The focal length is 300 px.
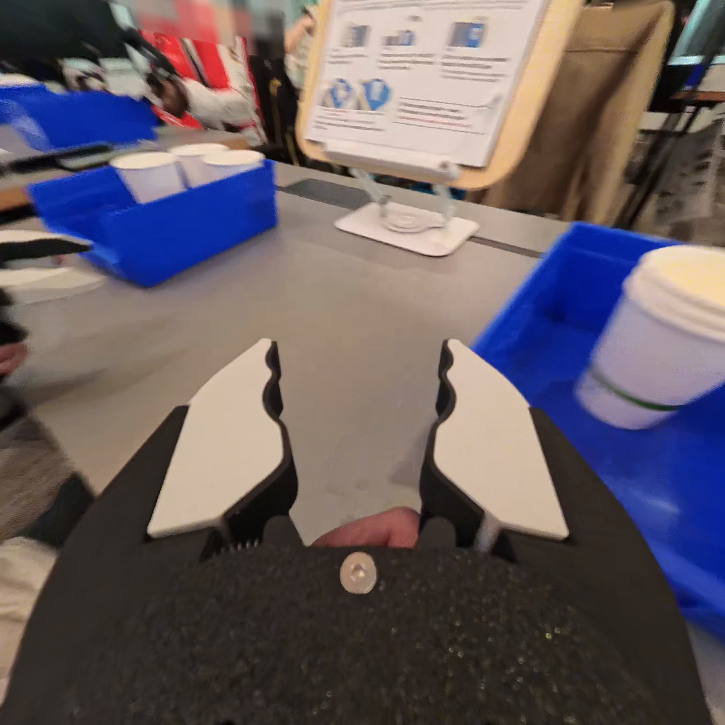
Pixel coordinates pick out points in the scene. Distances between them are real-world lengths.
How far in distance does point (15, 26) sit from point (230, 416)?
4428 mm

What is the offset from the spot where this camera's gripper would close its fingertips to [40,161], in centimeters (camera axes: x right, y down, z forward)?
(-72.3, -44.1, 53.9)

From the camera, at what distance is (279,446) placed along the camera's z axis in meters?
0.076

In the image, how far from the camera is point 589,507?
6.3 cm

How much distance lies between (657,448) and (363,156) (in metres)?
0.460

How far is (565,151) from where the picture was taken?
1375mm

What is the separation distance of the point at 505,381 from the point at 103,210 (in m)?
0.670

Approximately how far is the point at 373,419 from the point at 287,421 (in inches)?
3.03

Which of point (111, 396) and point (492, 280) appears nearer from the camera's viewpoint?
point (111, 396)

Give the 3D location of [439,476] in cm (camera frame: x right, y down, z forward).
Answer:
(1.8, 2.6, 7.0)

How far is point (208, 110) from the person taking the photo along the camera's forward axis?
3.395 feet

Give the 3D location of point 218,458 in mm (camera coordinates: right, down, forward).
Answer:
(-34, 23, 72)

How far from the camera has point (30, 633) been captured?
0.046 m

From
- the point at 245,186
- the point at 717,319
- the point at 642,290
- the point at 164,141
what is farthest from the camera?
the point at 164,141

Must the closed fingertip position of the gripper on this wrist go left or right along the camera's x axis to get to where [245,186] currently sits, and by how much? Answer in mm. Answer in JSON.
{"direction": "left", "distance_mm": 183}

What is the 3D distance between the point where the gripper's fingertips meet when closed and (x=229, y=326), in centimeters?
27.9

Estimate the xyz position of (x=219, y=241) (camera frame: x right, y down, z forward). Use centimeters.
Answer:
(-22.8, -19.4, 48.6)

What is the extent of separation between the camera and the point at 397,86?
398 mm

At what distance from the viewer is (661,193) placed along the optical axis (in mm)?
1738

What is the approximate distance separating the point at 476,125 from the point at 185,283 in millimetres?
433

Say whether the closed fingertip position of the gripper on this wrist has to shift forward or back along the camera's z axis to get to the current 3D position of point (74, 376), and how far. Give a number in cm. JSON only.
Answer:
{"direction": "forward", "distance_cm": 16.9}

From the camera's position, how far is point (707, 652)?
6.49 inches

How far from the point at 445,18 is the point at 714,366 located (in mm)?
463

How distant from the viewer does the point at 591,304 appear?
0.349 meters

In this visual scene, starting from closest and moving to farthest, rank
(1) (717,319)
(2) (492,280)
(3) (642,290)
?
1. (1) (717,319)
2. (3) (642,290)
3. (2) (492,280)

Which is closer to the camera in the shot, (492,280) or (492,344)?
(492,344)

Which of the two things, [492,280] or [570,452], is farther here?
[492,280]
